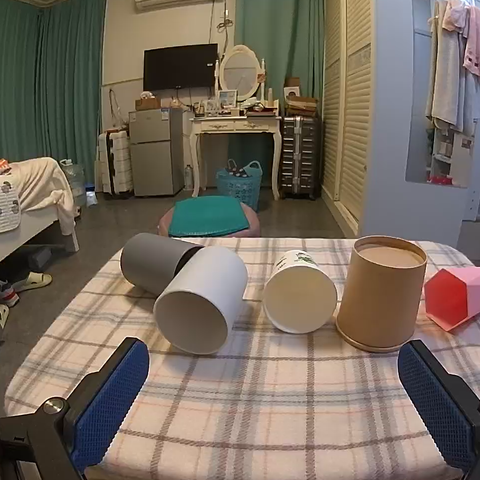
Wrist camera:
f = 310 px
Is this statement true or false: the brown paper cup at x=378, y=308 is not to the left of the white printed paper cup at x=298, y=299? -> true
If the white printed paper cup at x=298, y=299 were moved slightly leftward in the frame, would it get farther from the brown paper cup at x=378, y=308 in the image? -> yes
